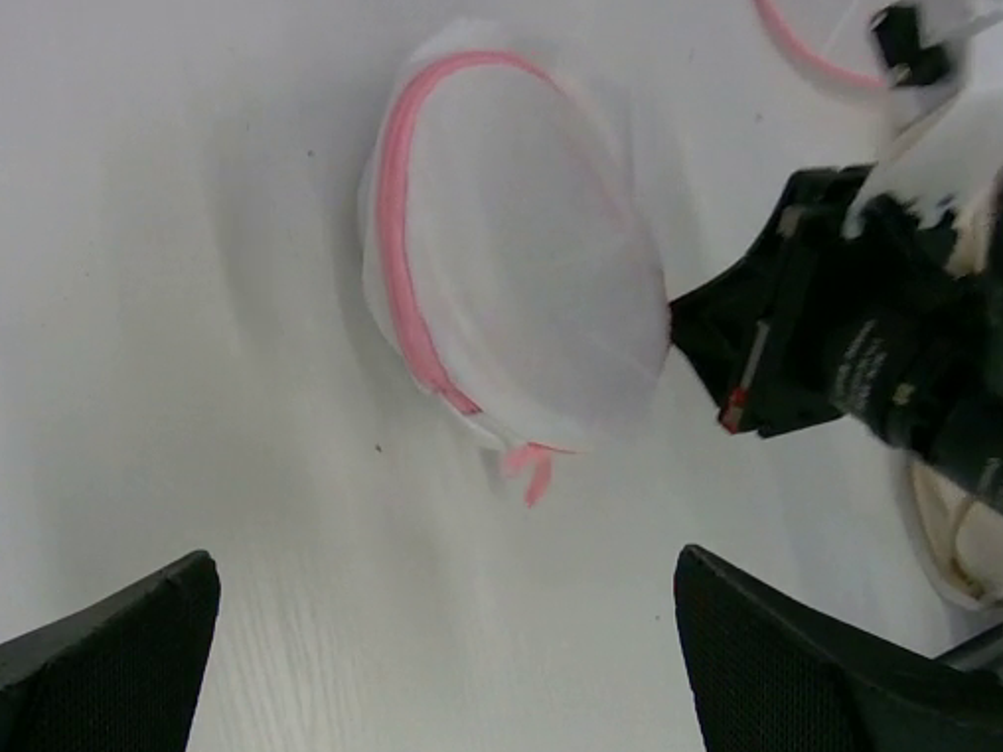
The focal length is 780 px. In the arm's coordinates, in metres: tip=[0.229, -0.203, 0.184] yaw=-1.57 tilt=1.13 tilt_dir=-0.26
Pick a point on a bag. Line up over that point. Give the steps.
Bag: pixel (512, 277)
Going straight down, the gripper lands at: (227, 592)
Gap right in the image: about 0.076 m
Gap up in the image: about 0.111 m
Image right, in the arm's axes = (cos(yaw), sin(yaw)) = (cos(-1.57), sin(-1.57)) = (0.001, -1.000)
Image up, in the arm's axes = (-sin(yaw), cos(yaw)) = (1.000, 0.001)
Move = gap right * image right + gap up * image up = 0.076 * (0.001, -1.000) + 0.111 * (1.000, 0.001) = (0.111, -0.076) m
Target = tip + move = (0.229, -0.203) + (0.111, -0.076) = (0.340, -0.279) m
Length of the move = sqrt(0.111^2 + (-0.076)^2) = 0.135 m
Lined up before moving (within 0.02 m)? 0.135 >= 0.02, so no
